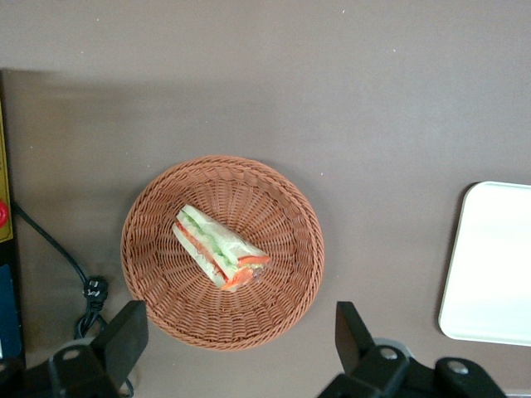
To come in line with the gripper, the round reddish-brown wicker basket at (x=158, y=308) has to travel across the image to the right.
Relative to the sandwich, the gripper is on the right.
